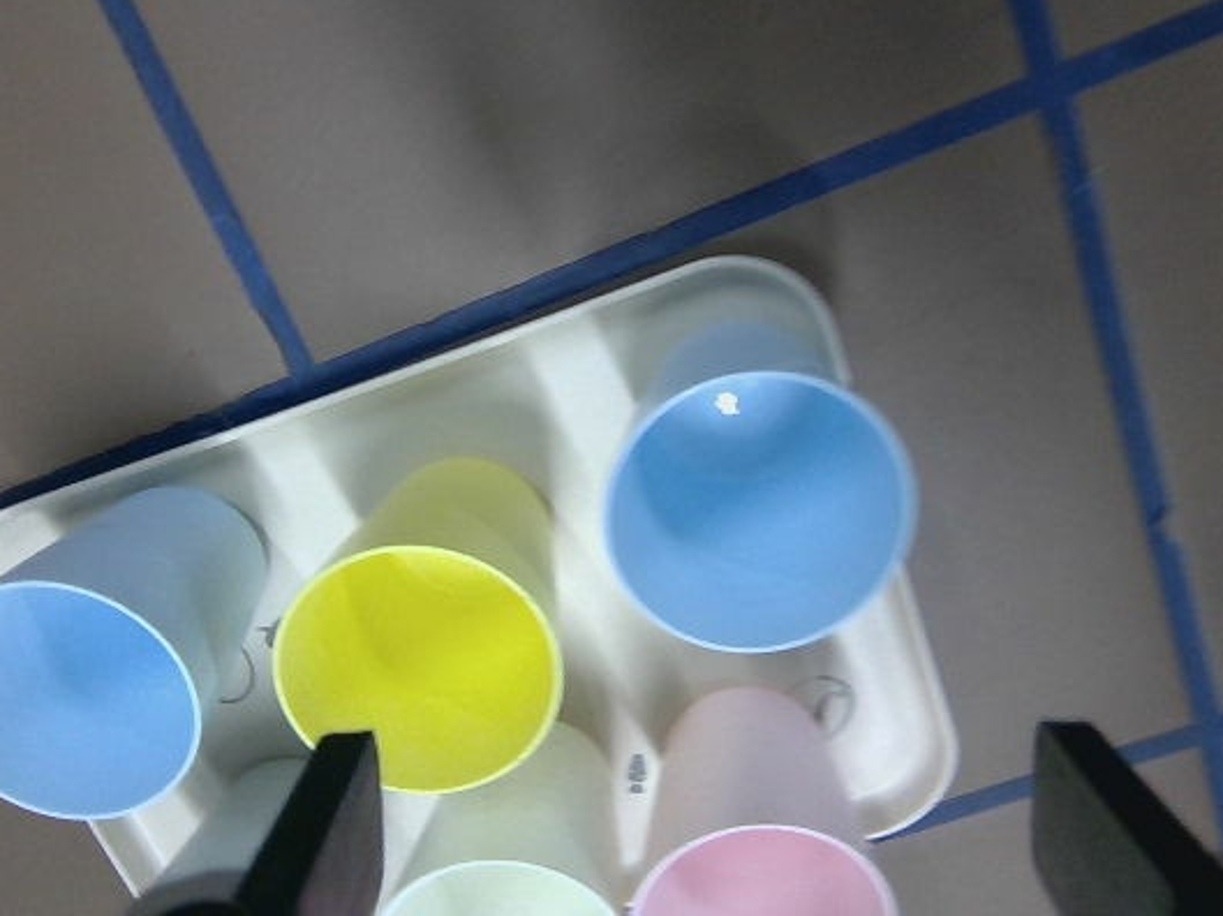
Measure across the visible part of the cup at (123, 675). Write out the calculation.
Actual span ~ 7.0 cm
Endpoints: (44, 551), (185, 771)
Apparent span = sqrt((185 - 44)**2 + (771 - 551)**2) = 261 px
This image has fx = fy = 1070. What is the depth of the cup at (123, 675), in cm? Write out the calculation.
Distance = focal length * actual span / apparent span = 1070 * 7.0 / 261 = 28.7 cm
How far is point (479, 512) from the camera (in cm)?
29.8
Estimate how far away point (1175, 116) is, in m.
0.31
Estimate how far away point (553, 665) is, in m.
0.28
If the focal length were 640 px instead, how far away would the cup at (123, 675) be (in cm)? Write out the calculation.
Distance = focal length * actual span / apparent span = 640 * 7.0 / 261 = 17.2 cm
